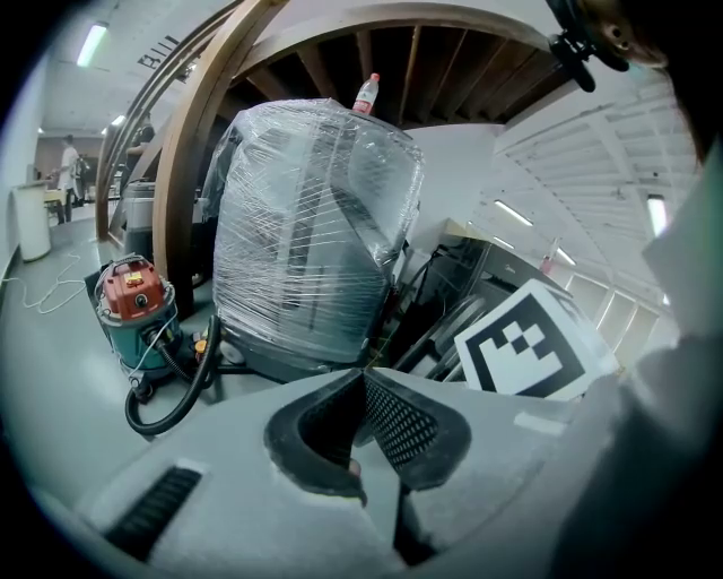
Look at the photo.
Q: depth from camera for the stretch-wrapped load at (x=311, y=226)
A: ~44.3 cm
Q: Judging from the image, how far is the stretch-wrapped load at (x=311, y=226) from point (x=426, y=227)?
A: ~162.5 cm
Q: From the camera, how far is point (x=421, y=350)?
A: ~22.9 cm
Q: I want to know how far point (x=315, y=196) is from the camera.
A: ~41.8 cm
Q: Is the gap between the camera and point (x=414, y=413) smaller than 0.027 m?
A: no
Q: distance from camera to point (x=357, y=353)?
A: ~64.2 cm
